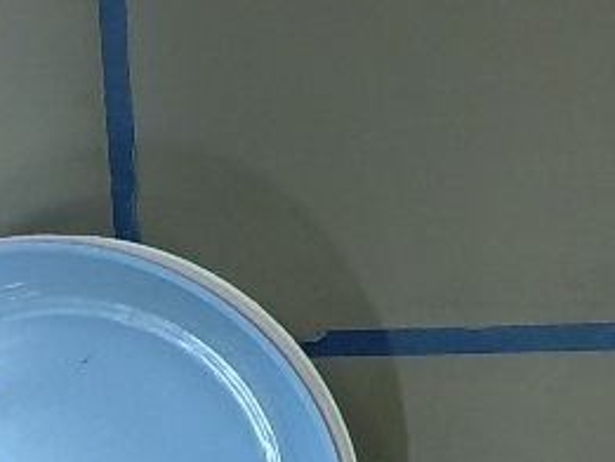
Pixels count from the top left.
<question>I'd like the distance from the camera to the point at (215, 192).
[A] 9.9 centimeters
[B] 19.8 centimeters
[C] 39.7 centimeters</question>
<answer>C</answer>
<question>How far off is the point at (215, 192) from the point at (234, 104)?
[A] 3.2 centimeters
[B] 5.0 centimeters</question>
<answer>A</answer>
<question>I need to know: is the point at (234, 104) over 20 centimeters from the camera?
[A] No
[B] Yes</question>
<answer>B</answer>
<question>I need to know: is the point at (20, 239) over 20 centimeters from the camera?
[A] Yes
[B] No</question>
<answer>A</answer>
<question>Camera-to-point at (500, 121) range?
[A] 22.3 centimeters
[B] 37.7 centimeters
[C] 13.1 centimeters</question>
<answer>B</answer>
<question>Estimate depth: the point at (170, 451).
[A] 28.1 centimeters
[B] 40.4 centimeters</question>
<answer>B</answer>
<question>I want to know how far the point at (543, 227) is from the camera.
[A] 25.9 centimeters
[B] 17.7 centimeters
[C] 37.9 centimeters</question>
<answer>C</answer>
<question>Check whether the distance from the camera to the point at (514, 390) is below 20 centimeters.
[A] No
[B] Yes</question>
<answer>A</answer>
